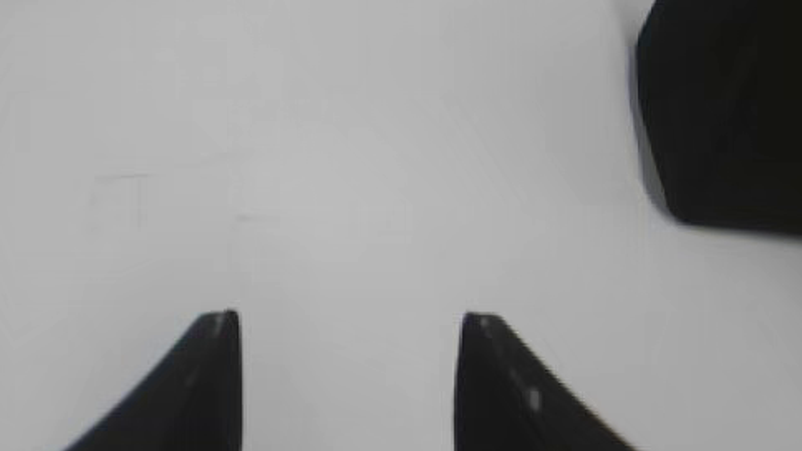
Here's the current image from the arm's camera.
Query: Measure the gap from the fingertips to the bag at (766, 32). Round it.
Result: about 9 in
